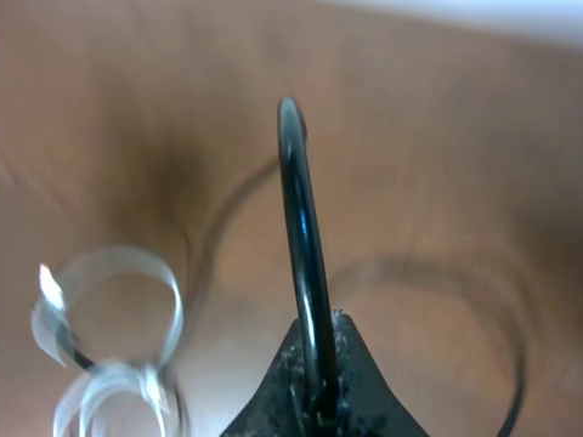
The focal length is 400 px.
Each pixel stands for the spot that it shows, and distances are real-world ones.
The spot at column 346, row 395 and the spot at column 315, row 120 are 34.3 centimetres apart.
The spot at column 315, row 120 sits 38.1 centimetres from the camera.
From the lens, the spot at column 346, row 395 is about 6.1 centimetres away.
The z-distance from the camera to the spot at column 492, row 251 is 30.6 centimetres.
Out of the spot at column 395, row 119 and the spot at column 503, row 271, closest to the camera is the spot at column 503, row 271.
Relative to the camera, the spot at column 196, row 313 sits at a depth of 34.6 centimetres.
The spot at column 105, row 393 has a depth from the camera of 34.1 centimetres.
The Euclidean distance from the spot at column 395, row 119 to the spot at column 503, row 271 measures 16.3 centimetres.
